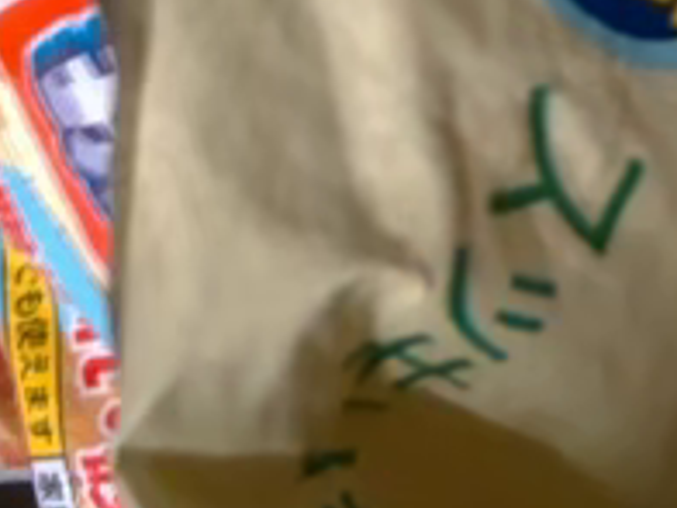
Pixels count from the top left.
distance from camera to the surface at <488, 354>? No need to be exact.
Around 7 cm.
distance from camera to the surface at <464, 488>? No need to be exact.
Around 7 cm.
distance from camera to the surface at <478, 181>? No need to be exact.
Around 7 cm.
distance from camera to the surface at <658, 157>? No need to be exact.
Around 7 cm.
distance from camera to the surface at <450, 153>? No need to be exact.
Around 7 cm.
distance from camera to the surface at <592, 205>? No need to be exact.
Around 7 cm.
